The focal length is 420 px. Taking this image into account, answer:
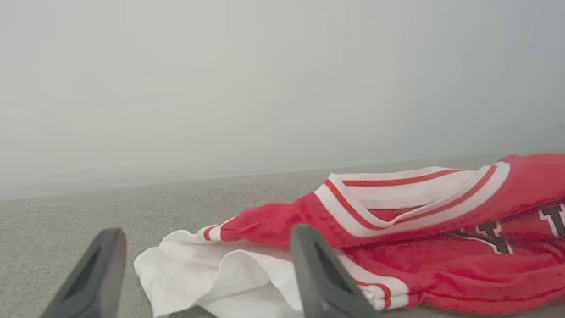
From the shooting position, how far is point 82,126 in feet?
1.547

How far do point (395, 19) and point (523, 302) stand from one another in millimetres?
368

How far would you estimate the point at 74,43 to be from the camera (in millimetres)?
429

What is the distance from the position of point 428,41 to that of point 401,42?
33 mm

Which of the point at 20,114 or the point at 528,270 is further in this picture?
the point at 20,114

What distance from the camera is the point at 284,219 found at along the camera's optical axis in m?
0.238

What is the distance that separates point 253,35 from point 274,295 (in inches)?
13.17

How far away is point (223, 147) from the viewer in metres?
0.525

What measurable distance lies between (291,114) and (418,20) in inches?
7.02

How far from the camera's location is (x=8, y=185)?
481 millimetres

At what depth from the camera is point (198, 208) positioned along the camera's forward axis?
328 millimetres

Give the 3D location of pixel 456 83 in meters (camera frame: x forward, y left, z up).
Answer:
(0.566, -0.214, 0.094)

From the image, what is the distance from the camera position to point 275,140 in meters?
0.540

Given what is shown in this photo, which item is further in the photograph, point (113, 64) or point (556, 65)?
point (556, 65)

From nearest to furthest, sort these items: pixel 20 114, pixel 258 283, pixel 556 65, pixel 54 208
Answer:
1. pixel 258 283
2. pixel 54 208
3. pixel 20 114
4. pixel 556 65

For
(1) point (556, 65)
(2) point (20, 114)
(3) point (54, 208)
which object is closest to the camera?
(3) point (54, 208)

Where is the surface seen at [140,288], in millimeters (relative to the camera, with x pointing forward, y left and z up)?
(246, 87, -80)

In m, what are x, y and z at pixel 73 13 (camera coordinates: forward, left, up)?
(0.414, 0.218, 0.152)

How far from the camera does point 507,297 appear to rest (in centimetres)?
22.2

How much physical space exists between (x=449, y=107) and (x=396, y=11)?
0.151m

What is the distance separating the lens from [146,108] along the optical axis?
481 mm

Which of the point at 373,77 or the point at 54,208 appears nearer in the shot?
the point at 54,208

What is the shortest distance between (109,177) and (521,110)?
54.7 centimetres
